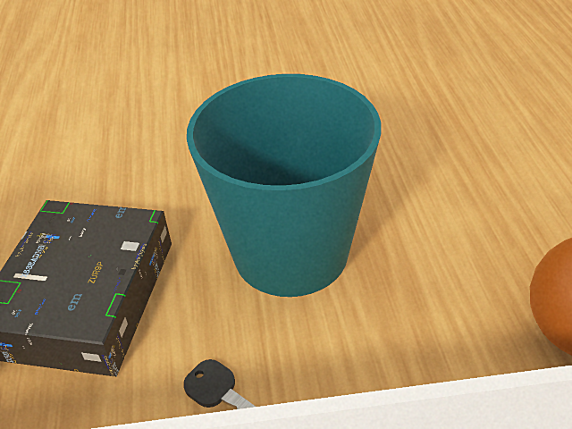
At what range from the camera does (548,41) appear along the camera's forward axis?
1.644 ft

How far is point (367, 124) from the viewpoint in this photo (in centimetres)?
30.5

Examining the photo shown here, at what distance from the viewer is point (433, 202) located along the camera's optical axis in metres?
0.377

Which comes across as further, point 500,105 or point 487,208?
point 500,105

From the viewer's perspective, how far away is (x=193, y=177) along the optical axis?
0.403 m

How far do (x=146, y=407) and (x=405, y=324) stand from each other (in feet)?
0.416

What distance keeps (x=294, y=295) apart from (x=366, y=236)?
0.058m

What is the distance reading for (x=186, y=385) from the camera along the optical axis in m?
0.293

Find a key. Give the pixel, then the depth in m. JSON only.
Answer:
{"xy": [214, 386], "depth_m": 0.292}

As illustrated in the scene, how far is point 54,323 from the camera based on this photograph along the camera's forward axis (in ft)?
0.958

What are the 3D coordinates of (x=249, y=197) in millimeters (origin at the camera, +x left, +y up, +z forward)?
(15, 7, 271)

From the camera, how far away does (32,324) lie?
0.292m

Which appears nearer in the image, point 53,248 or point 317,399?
point 317,399

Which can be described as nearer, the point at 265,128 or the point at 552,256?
the point at 552,256

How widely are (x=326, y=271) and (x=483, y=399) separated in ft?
0.413

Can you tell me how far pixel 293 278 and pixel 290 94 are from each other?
0.093 meters

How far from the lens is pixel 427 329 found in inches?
12.33

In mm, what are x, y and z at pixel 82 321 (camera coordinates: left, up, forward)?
(91, -48, 292)
